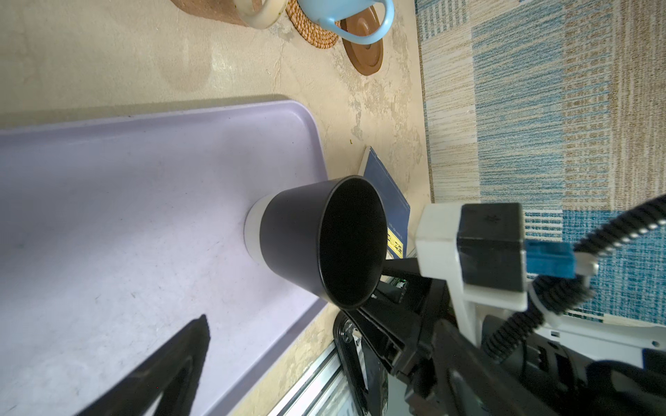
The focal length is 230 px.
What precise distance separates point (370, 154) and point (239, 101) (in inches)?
8.66

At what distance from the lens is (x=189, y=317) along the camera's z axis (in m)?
0.179

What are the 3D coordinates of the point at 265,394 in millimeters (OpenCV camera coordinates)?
(-54, 180, 231)

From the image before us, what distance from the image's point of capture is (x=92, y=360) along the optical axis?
0.140 m

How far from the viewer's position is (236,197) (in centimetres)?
20.8

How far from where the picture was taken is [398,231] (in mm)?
428

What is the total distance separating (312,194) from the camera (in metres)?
0.160

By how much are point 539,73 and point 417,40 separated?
0.838 ft

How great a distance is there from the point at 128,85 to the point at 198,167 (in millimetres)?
64

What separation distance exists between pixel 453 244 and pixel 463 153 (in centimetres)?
58.8

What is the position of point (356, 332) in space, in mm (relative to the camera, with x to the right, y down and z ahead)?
(50, 173, 325)

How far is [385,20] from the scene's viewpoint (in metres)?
0.221

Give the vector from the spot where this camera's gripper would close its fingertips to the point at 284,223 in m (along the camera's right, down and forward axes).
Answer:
(-0.024, -0.036, 0.071)

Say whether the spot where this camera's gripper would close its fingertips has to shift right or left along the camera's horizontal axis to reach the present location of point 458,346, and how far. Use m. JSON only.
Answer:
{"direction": "right", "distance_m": 0.047}

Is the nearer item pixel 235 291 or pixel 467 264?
pixel 467 264

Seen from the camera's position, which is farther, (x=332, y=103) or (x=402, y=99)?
(x=402, y=99)

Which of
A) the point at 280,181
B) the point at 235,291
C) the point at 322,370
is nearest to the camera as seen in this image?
the point at 235,291

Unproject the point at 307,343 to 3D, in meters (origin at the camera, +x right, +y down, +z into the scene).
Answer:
(-0.014, 0.157, 0.275)

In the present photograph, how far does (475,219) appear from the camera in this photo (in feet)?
0.365

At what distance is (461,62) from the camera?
0.555 meters

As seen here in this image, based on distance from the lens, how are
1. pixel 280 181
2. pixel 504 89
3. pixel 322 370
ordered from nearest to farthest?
pixel 280 181, pixel 322 370, pixel 504 89

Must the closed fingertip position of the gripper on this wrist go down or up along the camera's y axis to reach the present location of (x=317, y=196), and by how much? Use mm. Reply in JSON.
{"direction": "up", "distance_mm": 54}

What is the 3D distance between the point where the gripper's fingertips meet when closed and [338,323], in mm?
239

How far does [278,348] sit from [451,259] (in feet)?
0.641

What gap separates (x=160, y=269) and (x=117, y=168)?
0.069 meters

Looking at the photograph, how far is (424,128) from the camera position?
0.578 meters

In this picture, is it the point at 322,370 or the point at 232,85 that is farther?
the point at 322,370
